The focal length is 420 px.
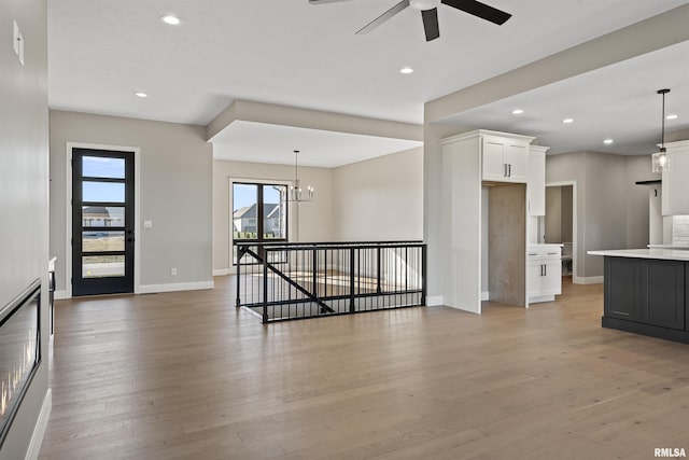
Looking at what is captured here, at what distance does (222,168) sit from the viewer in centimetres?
1050

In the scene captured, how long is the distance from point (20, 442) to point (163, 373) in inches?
61.1

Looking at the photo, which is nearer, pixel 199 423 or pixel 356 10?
pixel 199 423

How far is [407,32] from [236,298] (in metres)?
4.54

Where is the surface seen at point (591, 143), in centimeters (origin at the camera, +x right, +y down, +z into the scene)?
(457, -159, 784)

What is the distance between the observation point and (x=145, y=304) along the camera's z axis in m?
6.27

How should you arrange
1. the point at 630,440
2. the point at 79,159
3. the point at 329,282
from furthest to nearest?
the point at 329,282 → the point at 79,159 → the point at 630,440

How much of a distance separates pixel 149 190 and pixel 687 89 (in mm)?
7739

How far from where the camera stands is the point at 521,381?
319cm

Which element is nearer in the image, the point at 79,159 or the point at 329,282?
the point at 79,159

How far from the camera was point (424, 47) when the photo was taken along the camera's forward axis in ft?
14.1

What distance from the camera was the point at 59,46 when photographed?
14.2 feet

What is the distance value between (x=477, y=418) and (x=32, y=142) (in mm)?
2919

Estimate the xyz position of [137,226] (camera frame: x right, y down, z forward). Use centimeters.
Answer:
(-357, -6, 730)

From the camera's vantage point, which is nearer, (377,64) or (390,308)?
(377,64)

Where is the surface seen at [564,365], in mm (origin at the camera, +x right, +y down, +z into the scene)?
(1851, 1141, 3564)

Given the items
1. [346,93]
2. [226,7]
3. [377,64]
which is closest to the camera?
[226,7]

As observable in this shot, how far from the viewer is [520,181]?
6043 mm

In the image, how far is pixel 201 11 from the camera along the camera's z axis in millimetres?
3553

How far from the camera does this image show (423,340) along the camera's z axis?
14.2ft

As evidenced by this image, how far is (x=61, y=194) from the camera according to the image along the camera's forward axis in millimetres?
6770

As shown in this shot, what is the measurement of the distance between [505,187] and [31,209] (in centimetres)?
596

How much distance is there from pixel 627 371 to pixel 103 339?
15.9 feet
